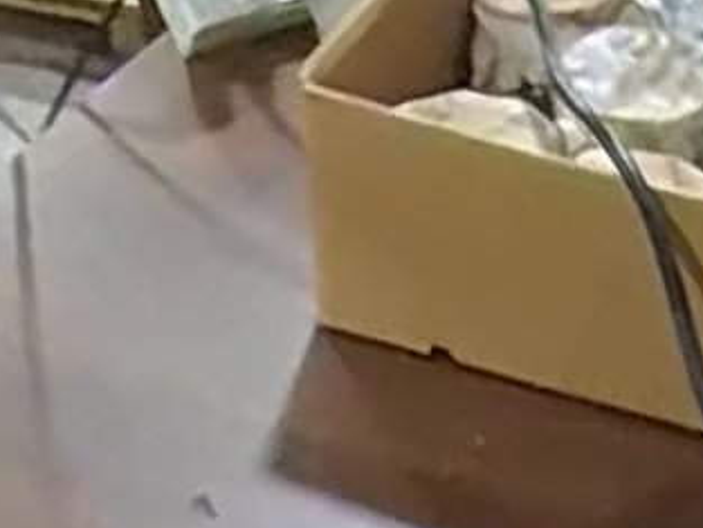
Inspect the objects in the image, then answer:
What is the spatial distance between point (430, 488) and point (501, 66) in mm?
220

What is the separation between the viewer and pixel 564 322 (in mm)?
637

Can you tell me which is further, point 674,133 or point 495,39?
point 495,39

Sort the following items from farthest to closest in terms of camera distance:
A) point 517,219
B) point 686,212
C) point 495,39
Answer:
1. point 495,39
2. point 517,219
3. point 686,212

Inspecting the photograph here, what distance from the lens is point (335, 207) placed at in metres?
0.632

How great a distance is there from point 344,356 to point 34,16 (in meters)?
1.750

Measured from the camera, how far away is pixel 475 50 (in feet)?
2.392

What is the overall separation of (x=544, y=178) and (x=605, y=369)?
0.089m

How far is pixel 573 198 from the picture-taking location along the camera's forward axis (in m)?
0.613

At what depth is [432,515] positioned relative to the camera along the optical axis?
1.955 ft

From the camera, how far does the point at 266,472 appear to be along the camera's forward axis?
0.621m

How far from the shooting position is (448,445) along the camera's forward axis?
0.619m

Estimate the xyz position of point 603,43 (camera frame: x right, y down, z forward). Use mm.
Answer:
(111, -97, 674)

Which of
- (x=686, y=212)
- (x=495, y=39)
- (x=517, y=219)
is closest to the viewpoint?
(x=686, y=212)

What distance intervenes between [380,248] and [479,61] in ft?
0.448

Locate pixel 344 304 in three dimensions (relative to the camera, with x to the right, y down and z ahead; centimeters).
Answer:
(-0.3, 1.7, 65.5)

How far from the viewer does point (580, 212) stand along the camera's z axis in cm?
61.6

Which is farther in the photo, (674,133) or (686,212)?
(674,133)

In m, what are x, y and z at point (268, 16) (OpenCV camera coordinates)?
(-0.044, -0.132, 0.835)

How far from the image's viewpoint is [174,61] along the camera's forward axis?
0.823m

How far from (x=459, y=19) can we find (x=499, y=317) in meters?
0.152

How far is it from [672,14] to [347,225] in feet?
0.617
